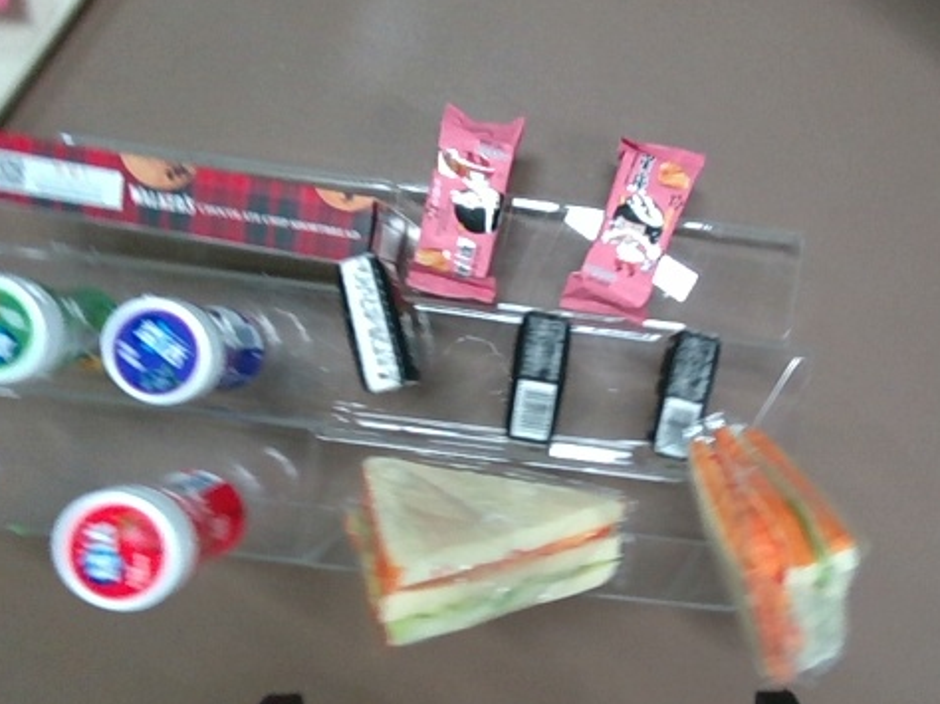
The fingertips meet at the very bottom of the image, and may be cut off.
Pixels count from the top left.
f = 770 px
How far in front of the end effector tip, along its axis, is the rack at (597, 425) in cm? Reply in plain English. -> Approximately 42 cm.
Horizontal alignment with the pale wedge at (488, 550) requires moving which way, left or right? Reply in plain English. -> From what I can see, left.
how far is the pale wedge at (488, 550) in front of gripper along the direction its pointing
Answer in cm. Reply in plain English. -> Approximately 19 cm.
Lateral offset direction of the rack at (597, 425) relative to the TCP: left or right? Reply in plain English. -> I'm going with right.
